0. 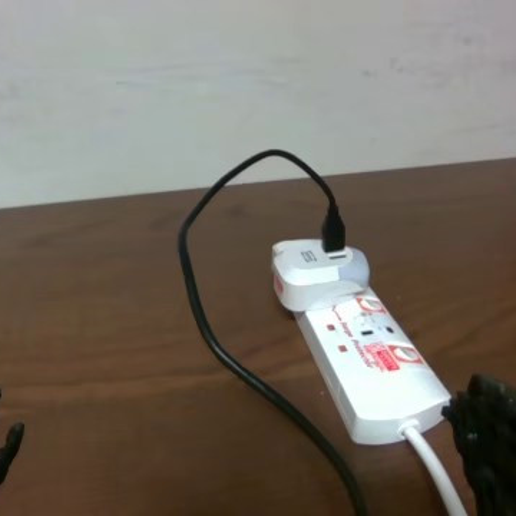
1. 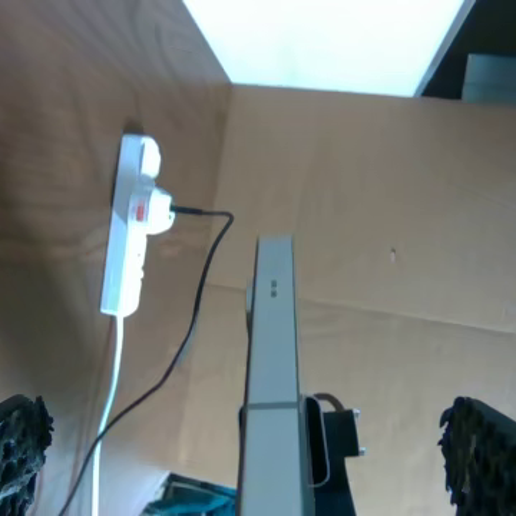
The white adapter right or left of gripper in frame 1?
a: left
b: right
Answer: a
